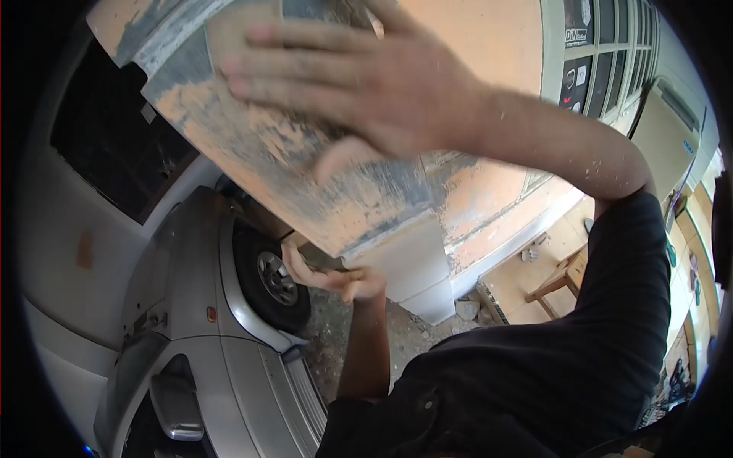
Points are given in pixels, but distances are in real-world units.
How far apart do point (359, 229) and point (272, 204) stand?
0.386 feet

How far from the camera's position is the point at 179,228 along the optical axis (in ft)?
3.352

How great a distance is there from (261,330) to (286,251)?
38.73 inches

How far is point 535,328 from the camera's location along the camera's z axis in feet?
0.712

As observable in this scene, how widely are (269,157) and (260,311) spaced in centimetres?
113.1

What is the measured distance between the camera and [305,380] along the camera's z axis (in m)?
1.125

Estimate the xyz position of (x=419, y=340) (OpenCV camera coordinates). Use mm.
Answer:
(297, 724, 1392)

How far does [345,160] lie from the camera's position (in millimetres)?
157

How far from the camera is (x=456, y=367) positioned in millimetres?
271

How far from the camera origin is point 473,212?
0.544 m

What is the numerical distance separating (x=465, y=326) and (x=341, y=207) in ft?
4.578

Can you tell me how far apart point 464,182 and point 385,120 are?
1.132 ft

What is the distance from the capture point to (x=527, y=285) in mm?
1083

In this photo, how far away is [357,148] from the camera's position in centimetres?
15.6

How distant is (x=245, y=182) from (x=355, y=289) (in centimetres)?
17.3

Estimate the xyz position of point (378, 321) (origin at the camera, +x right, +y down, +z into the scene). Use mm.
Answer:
(7, 152, 364)

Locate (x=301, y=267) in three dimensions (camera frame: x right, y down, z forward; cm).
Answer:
(-9.4, 5.0, 29.3)

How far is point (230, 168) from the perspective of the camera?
0.162 meters
